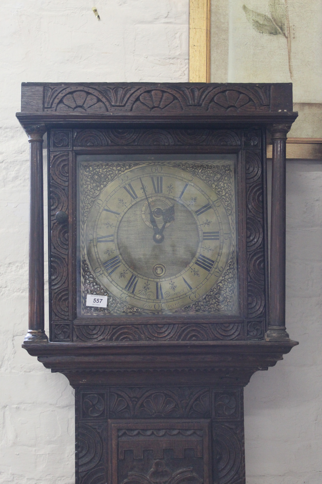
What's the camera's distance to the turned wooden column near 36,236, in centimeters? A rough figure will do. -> The depth of the turned wooden column near 36,236 is 120 centimeters.
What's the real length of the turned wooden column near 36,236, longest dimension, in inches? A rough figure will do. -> The length of the turned wooden column near 36,236 is about 15 inches.
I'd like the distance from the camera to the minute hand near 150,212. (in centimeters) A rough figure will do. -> Seen from the camera, the minute hand near 150,212 lies at a depth of 123 centimeters.
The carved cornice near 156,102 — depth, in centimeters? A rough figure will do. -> The depth of the carved cornice near 156,102 is 120 centimeters.
